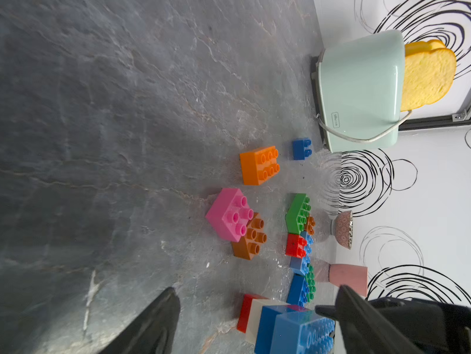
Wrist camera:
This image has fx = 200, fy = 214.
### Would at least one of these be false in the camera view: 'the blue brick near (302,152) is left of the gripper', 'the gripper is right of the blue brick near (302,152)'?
Yes.

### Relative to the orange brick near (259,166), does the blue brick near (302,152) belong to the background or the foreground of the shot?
The background.

